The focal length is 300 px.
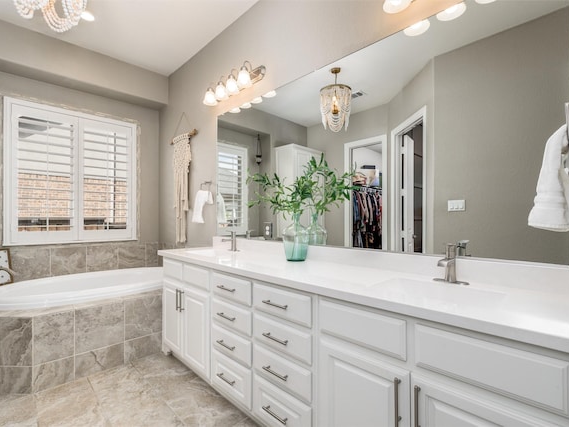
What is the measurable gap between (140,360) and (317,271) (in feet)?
6.00

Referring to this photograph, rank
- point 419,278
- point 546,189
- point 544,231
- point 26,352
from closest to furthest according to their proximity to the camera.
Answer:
point 546,189 < point 544,231 < point 419,278 < point 26,352

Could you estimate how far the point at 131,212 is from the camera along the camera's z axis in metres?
3.57

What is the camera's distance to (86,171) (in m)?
3.20

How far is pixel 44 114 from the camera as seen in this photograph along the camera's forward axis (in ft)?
9.71

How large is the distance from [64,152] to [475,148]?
359 centimetres

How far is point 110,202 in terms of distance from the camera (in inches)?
134

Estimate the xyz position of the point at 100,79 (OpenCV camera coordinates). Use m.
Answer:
(-1.90, -1.39, 3.07)

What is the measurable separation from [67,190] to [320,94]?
2783mm

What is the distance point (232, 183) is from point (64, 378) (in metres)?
1.89

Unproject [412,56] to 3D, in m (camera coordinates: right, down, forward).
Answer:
(0.65, -0.80, 1.51)

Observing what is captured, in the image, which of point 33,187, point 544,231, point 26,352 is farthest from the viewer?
point 33,187

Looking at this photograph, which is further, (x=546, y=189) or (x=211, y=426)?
(x=211, y=426)

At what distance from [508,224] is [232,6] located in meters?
2.53

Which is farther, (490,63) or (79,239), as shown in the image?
(79,239)

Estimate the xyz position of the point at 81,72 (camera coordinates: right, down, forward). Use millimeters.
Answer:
(-2015, -1400, 2945)

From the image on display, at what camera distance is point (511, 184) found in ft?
3.89

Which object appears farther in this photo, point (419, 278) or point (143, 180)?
point (143, 180)

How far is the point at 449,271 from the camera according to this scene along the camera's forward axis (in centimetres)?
128

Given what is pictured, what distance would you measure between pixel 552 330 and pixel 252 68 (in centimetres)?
244

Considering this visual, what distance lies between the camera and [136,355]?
2.42 meters

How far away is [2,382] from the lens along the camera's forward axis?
6.47 ft

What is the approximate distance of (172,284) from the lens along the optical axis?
230cm
